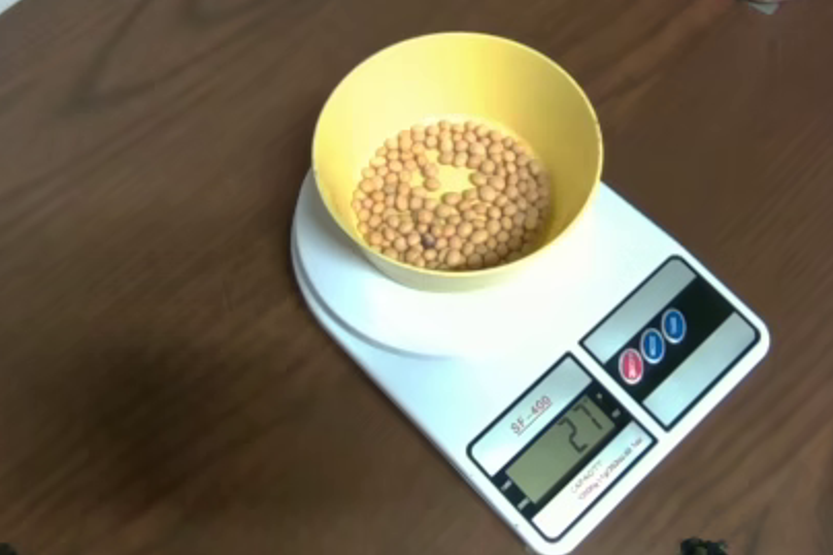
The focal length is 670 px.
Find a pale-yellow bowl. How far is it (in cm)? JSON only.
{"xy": [446, 75], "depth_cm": 30.9}
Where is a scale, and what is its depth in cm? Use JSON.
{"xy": [555, 372], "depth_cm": 30.4}
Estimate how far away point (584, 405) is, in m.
0.30
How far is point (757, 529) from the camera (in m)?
0.29
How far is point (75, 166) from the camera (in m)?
0.40
